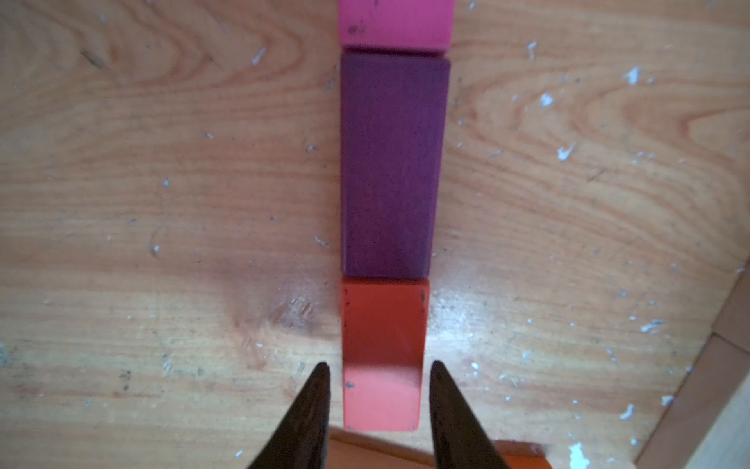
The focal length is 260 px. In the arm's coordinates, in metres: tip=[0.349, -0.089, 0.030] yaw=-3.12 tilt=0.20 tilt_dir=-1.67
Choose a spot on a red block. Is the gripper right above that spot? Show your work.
Red block: pixel (381, 354)
Spot straight below the gripper: (379, 375)
Gap right in the image ≈ 0.000 m
Gap up in the image ≈ 0.012 m
Image right, in the arm's axes = (cos(yaw), sin(yaw)) = (cos(-3.12), sin(-3.12)) = (-1.000, -0.022)
Image up, in the arm's axes = (-sin(yaw), cos(yaw)) = (0.022, -1.000)
Move = gap right × image right + gap up × image up = 0.000 × (-1.000, -0.022) + 0.012 × (0.022, -1.000) = (0.000, -0.012) m
Goal = tip + move = (0.349, -0.089) + (0.000, -0.012) = (0.349, -0.101) m
Length of the move = √(0.000² + (-0.012)²) = 0.012 m
Lined up (within 0.02 m)? 0.012 < 0.02, so yes
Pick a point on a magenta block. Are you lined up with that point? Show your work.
Magenta block: pixel (396, 21)
Spot straight below the gripper: (379, 375)
Gap right in the image ≈ 0.004 m
Gap up in the image ≈ 0.103 m
Image right, in the arm's axes = (cos(yaw), sin(yaw)) = (cos(-3.12), sin(-3.12)) = (-1.000, -0.022)
Image up, in the arm's axes = (-sin(yaw), cos(yaw)) = (0.022, -1.000)
Move = gap right × image right + gap up × image up = 0.004 × (-1.000, -0.022) + 0.103 × (0.022, -1.000) = (-0.002, -0.103) m
Goal = tip + move = (0.349, -0.089) + (-0.002, -0.103) = (0.347, -0.192) m
Length of the move = √((-0.002)² + (-0.103)²) = 0.103 m
Lined up (within 0.02 m)? 0.103 ≥ 0.02, so no
